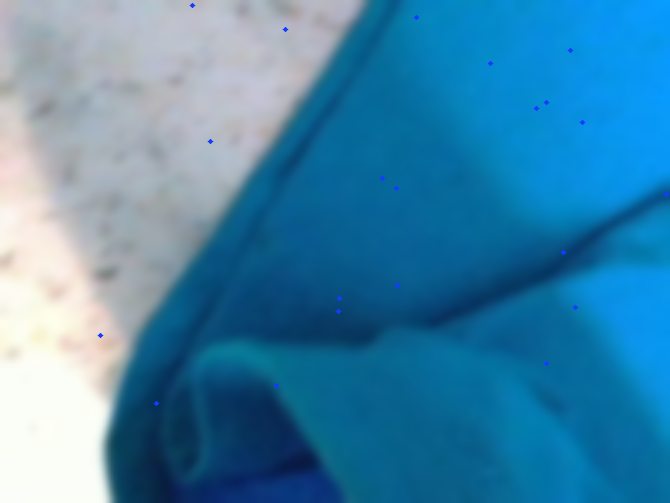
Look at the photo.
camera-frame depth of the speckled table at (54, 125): 125 mm
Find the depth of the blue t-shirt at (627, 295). 192 mm
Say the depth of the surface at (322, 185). 149 mm
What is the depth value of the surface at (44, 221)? 127 mm
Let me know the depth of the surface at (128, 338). 138 mm
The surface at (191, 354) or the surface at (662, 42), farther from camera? the surface at (662, 42)
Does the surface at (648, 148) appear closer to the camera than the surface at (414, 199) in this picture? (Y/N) N
